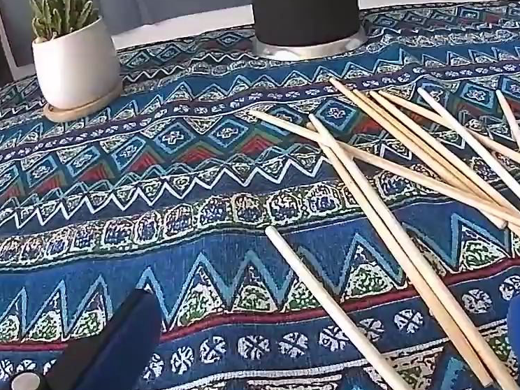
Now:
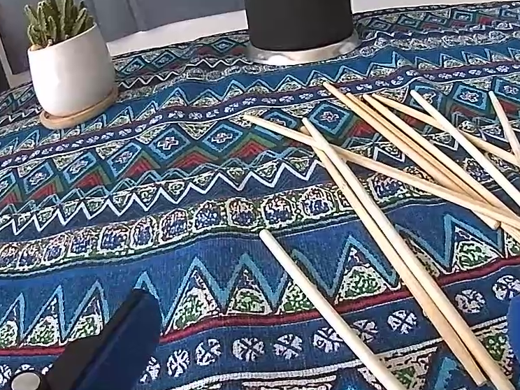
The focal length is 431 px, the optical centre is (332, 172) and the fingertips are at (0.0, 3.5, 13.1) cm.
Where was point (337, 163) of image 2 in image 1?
[344, 160]
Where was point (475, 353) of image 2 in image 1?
[481, 353]
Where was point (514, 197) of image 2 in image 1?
out of view
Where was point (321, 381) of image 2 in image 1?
[327, 380]
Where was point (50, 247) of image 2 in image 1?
[53, 241]
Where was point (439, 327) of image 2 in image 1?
[446, 326]
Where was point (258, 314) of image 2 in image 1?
[263, 311]
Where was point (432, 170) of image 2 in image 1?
[439, 168]
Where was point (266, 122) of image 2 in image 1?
[272, 118]
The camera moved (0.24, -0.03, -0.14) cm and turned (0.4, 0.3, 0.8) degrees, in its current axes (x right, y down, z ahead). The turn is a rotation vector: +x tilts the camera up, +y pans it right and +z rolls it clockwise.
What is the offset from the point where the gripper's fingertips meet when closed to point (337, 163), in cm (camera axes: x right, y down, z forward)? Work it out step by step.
Match in image 1: (344, 160)
Lens distortion: small
Corrected for the turn = (344, 160) rotated by (-0.4, -0.3, -0.8) degrees = (342, 163)
Shift in x = 342 - 337 = 5 px, too small to triangulate
Depth: about 22.6 cm
Right of the camera = (x - centre x) * depth / focal length = (337 - 332) * 22.6 / 431 = 0.3 cm
Down from the camera = (y - centre y) * depth / focal length = (163 - 172) * 22.6 / 431 = -0.5 cm
Offset = (right, down, depth) - fingertips = (0.3, -0.5, 22.6) - (0.0, 3.5, 13.1) = (0.3, -4.0, 9.5) cm
Between the fingers? no
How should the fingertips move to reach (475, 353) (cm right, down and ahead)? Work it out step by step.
Match in image 1: (481, 353)
Lens distortion: too large to triangulate
Depth: about 13.5 cm
Right of the camera: about 5.0 cm
Down from the camera: about 6.3 cm
Offset = (right, down, depth) - fingertips = (5.0, 6.3, 13.5) - (0.0, 3.5, 13.1) = (5.0, 2.8, 0.4) cm
Between the fingers? no
